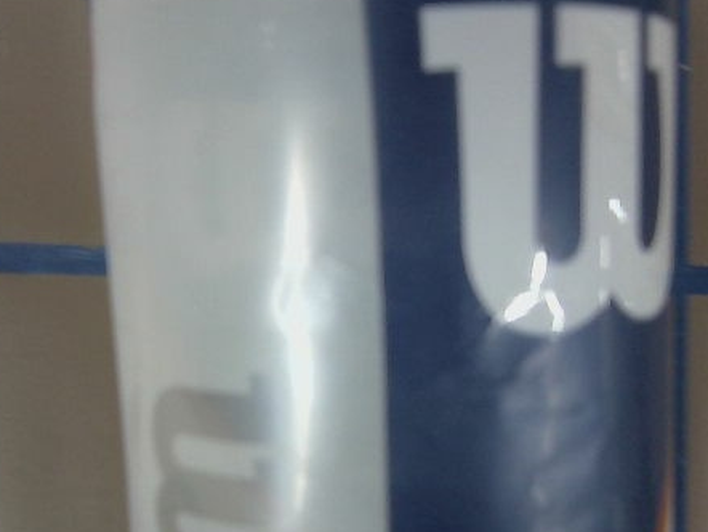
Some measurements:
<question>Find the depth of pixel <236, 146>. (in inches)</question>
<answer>About 3.4in.</answer>
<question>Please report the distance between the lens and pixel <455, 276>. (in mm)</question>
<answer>Somewhere near 88mm.</answer>
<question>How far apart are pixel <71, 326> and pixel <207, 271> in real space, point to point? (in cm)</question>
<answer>About 16.7cm, straight-line.</answer>
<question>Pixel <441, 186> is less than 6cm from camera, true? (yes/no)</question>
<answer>No.</answer>
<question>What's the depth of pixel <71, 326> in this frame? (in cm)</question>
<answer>It's roughly 23.6cm from the lens.</answer>
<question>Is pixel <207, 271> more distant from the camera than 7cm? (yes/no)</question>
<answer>Yes.</answer>
